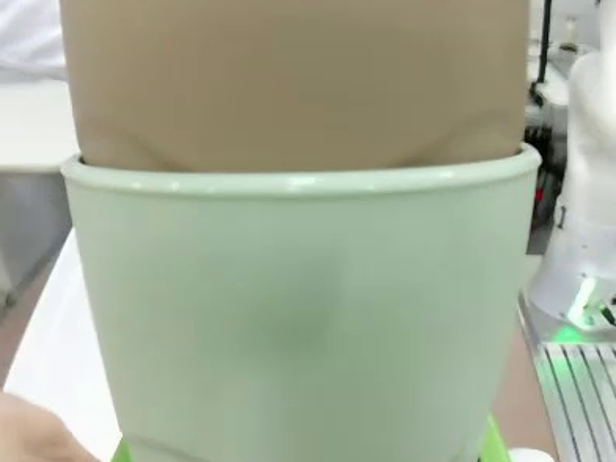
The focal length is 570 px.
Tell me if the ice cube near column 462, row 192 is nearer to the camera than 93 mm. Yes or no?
I don't see an ice cube.
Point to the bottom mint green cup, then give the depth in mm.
column 311, row 357, 68 mm
